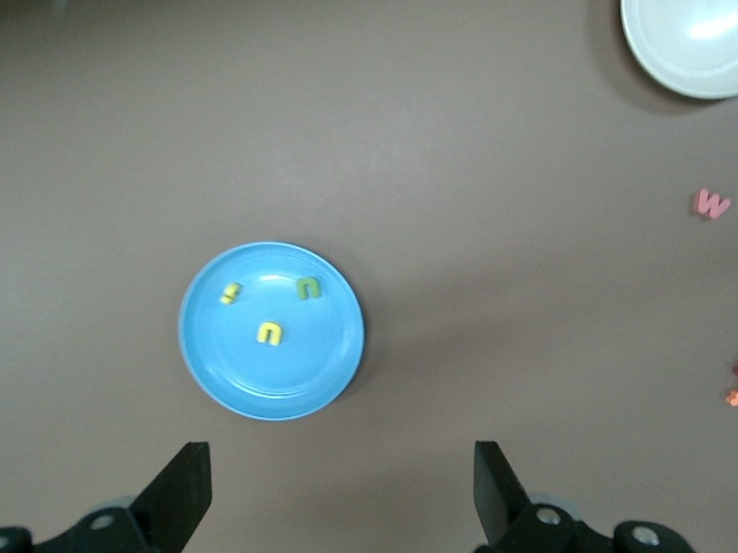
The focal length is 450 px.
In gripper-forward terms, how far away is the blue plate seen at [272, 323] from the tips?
about 12.9 in
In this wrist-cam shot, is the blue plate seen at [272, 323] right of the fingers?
no
